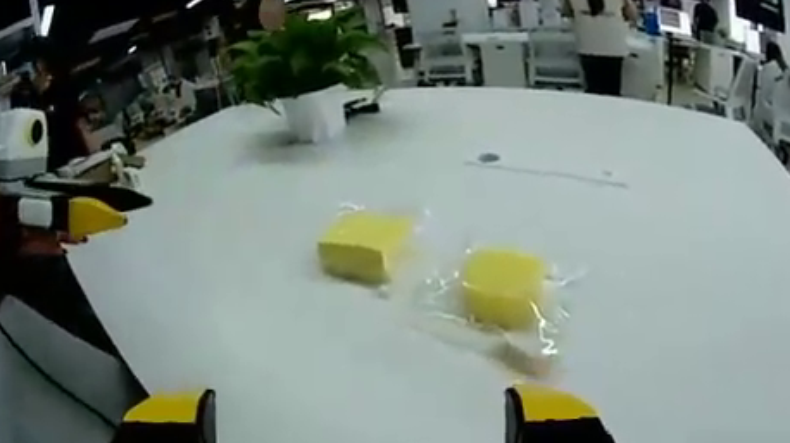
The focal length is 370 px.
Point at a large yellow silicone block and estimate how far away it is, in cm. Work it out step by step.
Location: (363, 243)
Edge pixels: (322, 237), (400, 253)
Span in the image = sqrt((400 - 322)^2 + (253 - 237)^2) = 80 px
Real span: about 9.0 cm
Distance = focal length * real span / span in the image = 370 * 9.0 / 80 = 41.6 cm
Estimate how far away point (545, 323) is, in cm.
29.3
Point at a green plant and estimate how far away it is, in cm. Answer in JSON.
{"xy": [306, 57], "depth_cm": 74.0}
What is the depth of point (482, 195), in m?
0.509
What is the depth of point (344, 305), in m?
0.377
